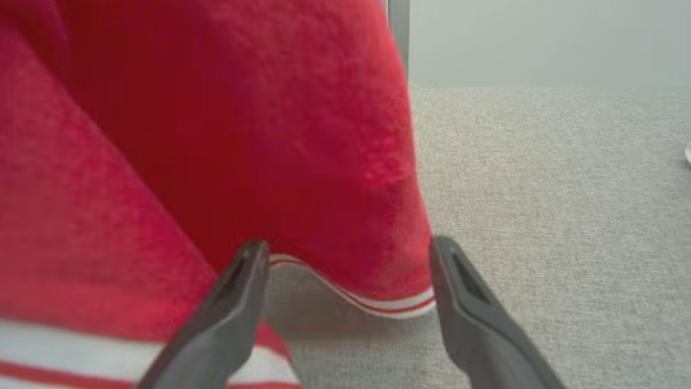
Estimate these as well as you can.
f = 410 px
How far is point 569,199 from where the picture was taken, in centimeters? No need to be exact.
Point 569,199 sits about 22 centimeters away.

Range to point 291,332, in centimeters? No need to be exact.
Approximately 17 centimeters.

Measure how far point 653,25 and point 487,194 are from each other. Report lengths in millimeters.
The distance is about 531 millimeters.

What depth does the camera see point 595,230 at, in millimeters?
It's roughly 199 millimeters from the lens.

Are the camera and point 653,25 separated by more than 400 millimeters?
Yes

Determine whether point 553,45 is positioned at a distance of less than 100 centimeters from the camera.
Yes

